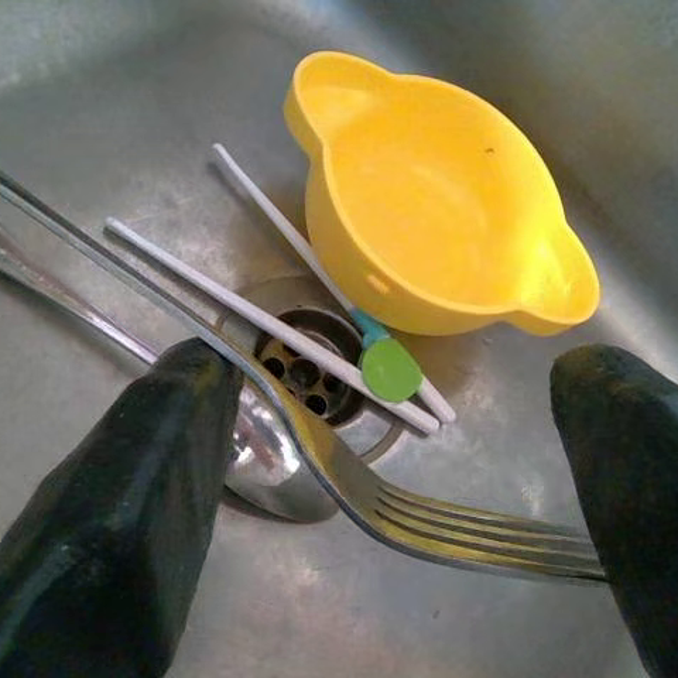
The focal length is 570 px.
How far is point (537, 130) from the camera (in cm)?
27.3
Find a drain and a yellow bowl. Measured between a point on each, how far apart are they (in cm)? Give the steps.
Drain: pixel (302, 365), depth ≈ 23.9 cm
Yellow bowl: pixel (432, 198), depth ≈ 24.0 cm
Difference in the image plane ≈ 9.0 cm
Depth difference = 24.0 − 23.9 = 0.1 cm
Distance = √(difference in the image plane² + depth difference²) = √(9.0² + 0.1²) = 9.0 cm
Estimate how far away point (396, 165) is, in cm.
23.8
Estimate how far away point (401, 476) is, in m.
0.240
